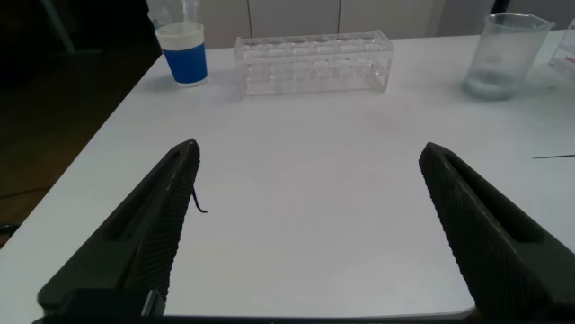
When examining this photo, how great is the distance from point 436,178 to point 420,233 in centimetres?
18.2

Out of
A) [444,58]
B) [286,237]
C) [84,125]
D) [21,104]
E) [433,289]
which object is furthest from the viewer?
[21,104]

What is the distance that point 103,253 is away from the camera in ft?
0.223

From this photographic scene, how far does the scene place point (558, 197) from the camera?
288mm

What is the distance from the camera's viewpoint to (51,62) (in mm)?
2714

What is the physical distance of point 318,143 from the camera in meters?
0.372

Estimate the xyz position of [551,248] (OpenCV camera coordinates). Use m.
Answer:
(0.065, 0.021, 0.070)

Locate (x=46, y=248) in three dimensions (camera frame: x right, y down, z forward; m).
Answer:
(-0.220, 0.082, 0.267)

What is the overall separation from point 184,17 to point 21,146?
6.299 feet

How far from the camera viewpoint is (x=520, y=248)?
0.070 meters

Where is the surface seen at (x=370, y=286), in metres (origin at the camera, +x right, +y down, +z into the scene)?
(0.069, 0.099, 0.228)

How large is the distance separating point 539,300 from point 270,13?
1.381m

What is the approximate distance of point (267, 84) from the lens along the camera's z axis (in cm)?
46.9

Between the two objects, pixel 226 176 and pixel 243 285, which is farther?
pixel 226 176

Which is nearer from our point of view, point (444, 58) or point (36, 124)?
point (444, 58)

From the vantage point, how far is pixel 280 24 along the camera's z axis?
129.6 cm

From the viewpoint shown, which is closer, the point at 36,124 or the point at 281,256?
the point at 281,256

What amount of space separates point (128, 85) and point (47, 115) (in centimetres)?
58.3

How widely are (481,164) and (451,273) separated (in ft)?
0.517

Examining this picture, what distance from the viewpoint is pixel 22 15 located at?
2.563m

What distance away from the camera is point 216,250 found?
0.259m

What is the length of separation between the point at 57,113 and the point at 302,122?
2.253m

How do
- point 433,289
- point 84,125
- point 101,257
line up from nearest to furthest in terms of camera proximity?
point 101,257 → point 433,289 → point 84,125
